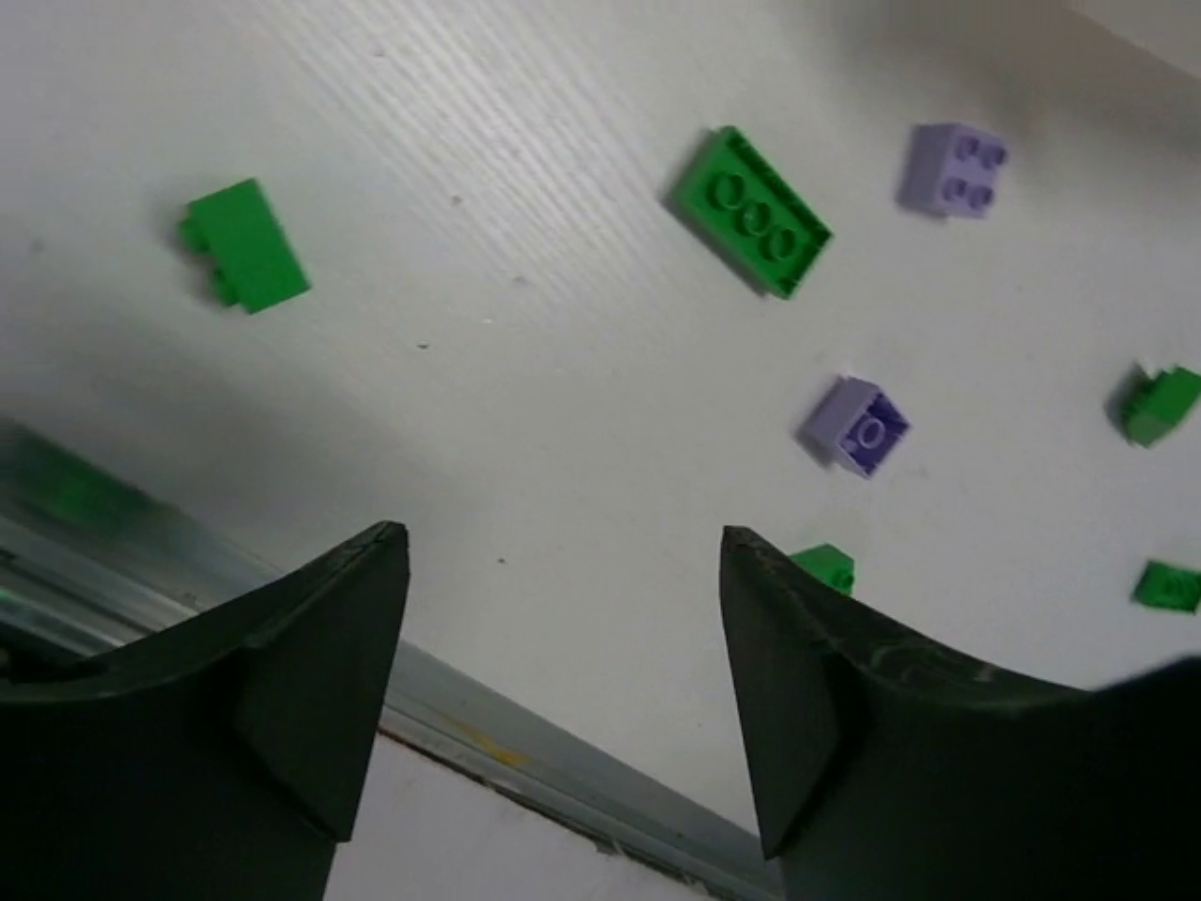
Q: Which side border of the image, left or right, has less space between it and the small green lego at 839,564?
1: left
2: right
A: 2
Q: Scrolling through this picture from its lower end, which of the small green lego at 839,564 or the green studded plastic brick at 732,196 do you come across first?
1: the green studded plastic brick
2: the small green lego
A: 2
